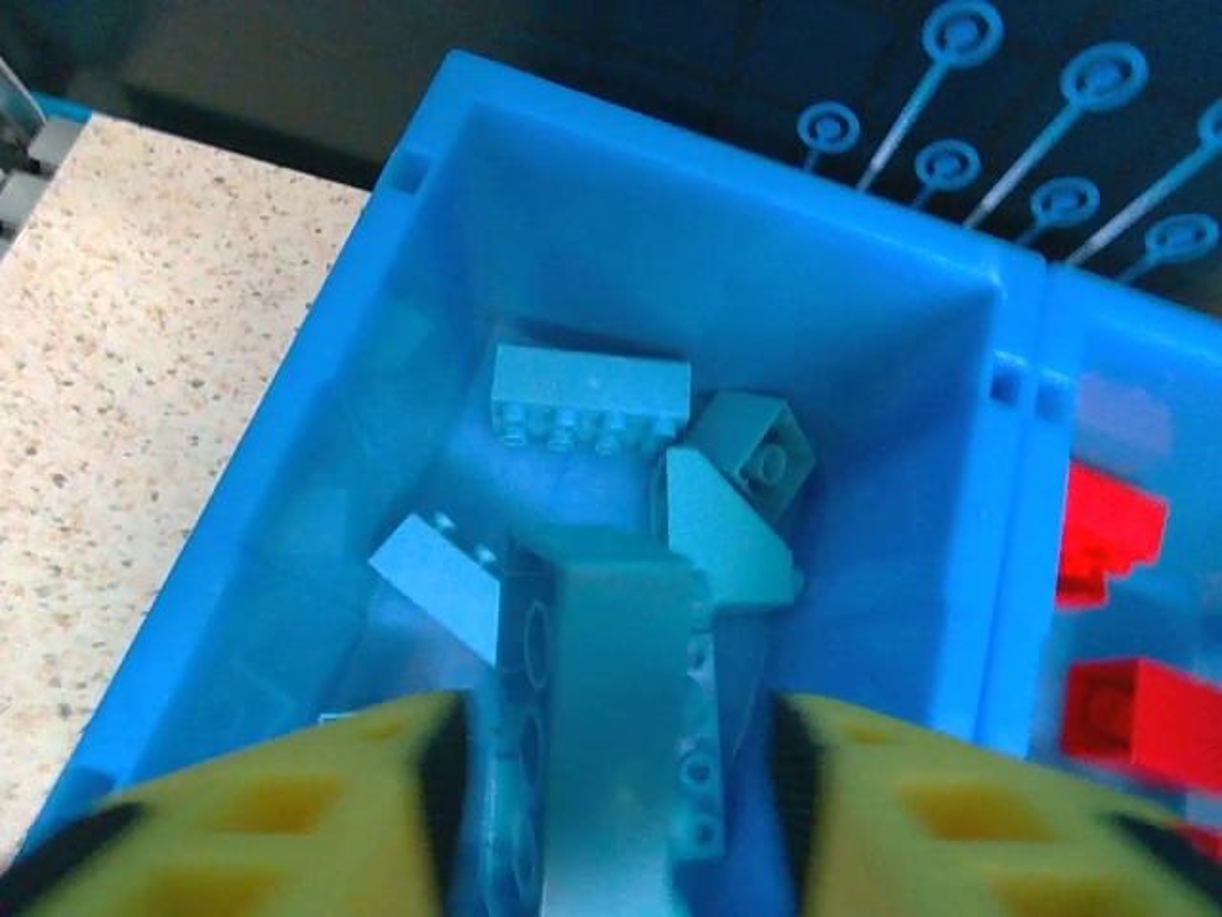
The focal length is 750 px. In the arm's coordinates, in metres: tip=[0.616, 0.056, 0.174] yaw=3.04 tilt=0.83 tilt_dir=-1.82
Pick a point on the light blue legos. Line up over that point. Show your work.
Light blue legos: at (589, 398)
Spot straight below the gripper: (621, 730)
Offset right in the image ≈ 0.007 m (measured parallel to the ground, though from here the point appears left of the landing spot)
Offset up in the image ≈ 0.098 m
Image right, in the arm's axes = (cos(yaw), sin(yaw)) = (cos(3.04), sin(3.04)) = (-0.995, 0.101)
Image up, in the arm's axes = (-sin(yaw), cos(yaw)) = (-0.101, -0.995)
Move = offset right × image right + offset up × image up = 0.007 × (-0.995, 0.101) + 0.098 × (-0.101, -0.995) = (-0.017, -0.097) m
Goal = tip + move = (0.616, 0.056) + (-0.017, -0.097) = (0.599, -0.041) m
Distance to move = √((-0.017)² + (-0.097)²) = 0.098 m
Lined up to begin with (within 0.02 m)? 0.098 ≥ 0.02, so no
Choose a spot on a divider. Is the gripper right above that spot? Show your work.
Divider: at (1028, 495)
Spot straight below the gripper: (621, 730)
Offset right in the image ≈ 0.094 m
Offset up in the image ≈ 0.047 m
Image right, in the arm's axes = (cos(yaw), sin(yaw)) = (cos(3.04), sin(3.04)) = (-0.995, 0.101)
Image up, in the arm's axes = (-sin(yaw), cos(yaw)) = (-0.101, -0.995)
Move = offset right × image right + offset up × image up = 0.094 × (-0.995, 0.101) + 0.047 × (-0.101, -0.995) = (-0.098, -0.037) m
Goal = tip + move = (0.616, 0.056) + (-0.098, -0.037) = (0.518, 0.019) m
Distance to move = √((-0.098)² + (-0.037)²) = 0.105 m
Lined up (within 0.02 m)? 0.105 ≥ 0.02, so no
